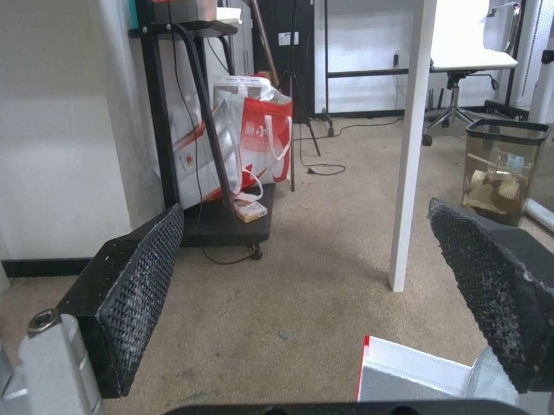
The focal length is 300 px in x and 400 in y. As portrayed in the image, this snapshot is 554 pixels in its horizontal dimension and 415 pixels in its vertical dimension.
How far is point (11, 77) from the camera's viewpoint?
0.780 meters

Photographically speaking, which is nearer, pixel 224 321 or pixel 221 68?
pixel 224 321

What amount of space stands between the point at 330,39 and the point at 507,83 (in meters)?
1.490

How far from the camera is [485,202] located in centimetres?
117.0

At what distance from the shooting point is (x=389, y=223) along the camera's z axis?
121.7cm

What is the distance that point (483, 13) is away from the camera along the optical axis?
207.2 centimetres

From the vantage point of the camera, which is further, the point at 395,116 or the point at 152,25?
the point at 395,116

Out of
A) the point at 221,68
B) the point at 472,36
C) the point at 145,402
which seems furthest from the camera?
the point at 472,36

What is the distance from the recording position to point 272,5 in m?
2.474

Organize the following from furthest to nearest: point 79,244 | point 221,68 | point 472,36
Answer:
point 472,36 → point 221,68 → point 79,244

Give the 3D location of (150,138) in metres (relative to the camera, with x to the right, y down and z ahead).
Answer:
(-0.432, -0.176, 1.013)

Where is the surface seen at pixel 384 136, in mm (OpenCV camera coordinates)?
(815, -404, 2255)

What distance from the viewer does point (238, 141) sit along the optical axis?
112.0 cm

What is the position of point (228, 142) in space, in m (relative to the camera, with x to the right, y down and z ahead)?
(-0.179, -0.177, 1.093)

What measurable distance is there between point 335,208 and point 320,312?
0.548 metres

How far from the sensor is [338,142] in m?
2.139

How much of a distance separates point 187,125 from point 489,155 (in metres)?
1.106

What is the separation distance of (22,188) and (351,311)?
99.6 centimetres

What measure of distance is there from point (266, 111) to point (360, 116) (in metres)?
1.925

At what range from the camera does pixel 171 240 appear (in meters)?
0.108

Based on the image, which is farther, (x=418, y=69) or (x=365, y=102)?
(x=365, y=102)

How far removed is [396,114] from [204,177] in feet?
7.580

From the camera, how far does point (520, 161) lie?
1.034m
